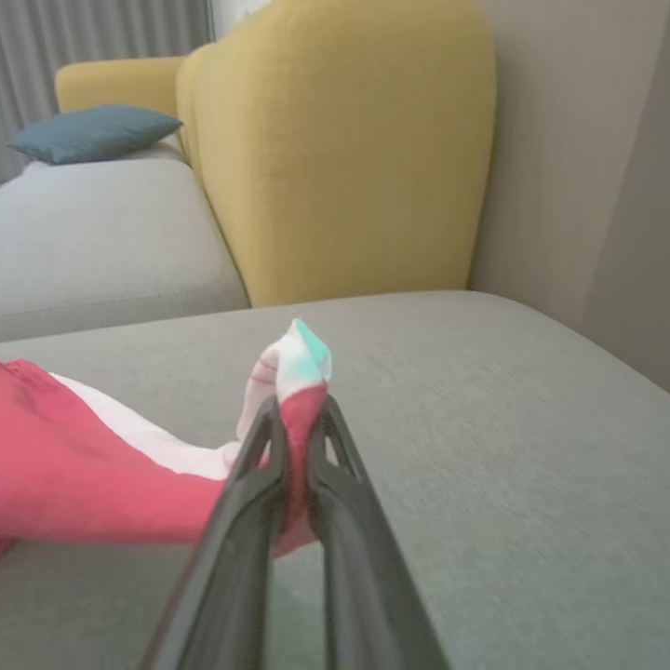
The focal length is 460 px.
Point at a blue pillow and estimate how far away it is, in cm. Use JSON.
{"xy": [95, 133], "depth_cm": 148.6}
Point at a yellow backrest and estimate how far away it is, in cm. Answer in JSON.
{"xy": [335, 100], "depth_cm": 48.9}
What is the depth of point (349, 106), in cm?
49.4
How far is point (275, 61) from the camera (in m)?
0.482
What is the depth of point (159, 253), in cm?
69.7
